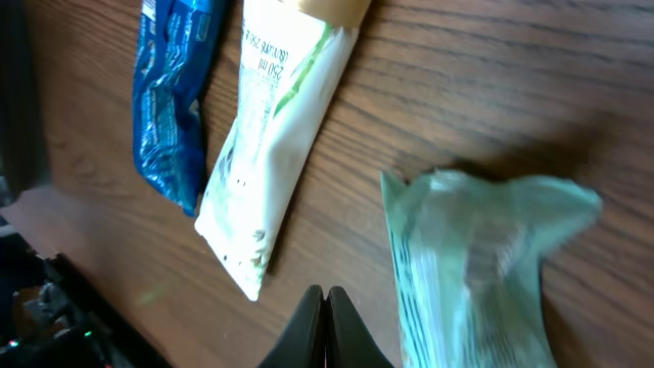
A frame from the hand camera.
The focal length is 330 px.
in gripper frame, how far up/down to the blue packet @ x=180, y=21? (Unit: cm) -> The gripper should go 7.6 cm up.
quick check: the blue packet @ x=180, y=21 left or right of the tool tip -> From what I can see, left.
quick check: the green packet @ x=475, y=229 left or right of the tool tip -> From what I can see, right.
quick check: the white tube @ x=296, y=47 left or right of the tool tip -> From what I can see, left.
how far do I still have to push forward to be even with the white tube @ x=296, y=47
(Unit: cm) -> The white tube @ x=296, y=47 is 6.4 cm ahead.
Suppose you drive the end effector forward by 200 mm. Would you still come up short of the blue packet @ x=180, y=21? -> no
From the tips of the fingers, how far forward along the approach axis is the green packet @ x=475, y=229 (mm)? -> 27 mm.
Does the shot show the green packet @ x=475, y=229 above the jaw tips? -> Yes.
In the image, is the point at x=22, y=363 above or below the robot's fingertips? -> In the image, the point at x=22, y=363 is below the robot's fingertips.
